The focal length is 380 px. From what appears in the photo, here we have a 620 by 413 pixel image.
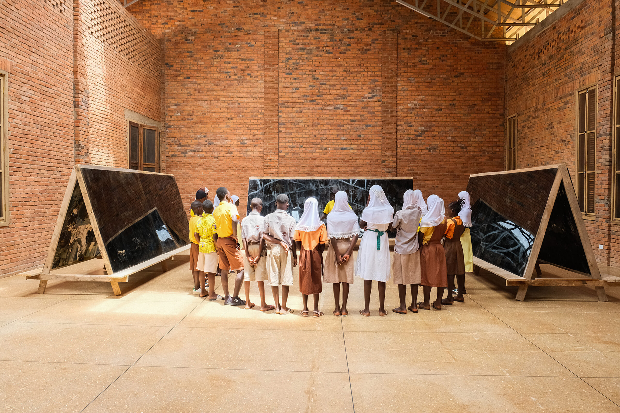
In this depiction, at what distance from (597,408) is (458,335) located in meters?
1.52

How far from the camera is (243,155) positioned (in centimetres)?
1267

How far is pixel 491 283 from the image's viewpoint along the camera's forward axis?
6797mm

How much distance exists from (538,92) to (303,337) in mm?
10168

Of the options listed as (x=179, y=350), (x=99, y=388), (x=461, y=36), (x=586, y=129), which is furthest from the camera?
(x=461, y=36)

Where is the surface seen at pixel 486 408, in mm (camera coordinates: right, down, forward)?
(1290, 1479, 2766)

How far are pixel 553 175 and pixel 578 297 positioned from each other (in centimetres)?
194

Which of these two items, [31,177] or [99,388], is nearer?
[99,388]

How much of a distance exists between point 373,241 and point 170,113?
34.0 ft

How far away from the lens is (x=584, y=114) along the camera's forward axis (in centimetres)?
884

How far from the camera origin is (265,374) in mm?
3283

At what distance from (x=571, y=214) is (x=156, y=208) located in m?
7.43

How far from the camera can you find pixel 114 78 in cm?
1020

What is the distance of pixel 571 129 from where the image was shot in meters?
9.22

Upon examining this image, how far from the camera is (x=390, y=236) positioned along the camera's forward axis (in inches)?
414

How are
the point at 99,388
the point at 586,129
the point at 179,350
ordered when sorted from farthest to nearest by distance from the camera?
the point at 586,129 > the point at 179,350 > the point at 99,388

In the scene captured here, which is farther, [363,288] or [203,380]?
[363,288]

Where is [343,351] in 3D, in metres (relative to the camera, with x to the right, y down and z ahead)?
(0.33, 1.45, 3.76)

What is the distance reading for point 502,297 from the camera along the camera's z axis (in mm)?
5832

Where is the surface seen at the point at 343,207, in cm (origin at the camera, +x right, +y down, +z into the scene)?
(42, 1, 479)

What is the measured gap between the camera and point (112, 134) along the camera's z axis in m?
10.1

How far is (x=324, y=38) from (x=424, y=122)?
4269mm
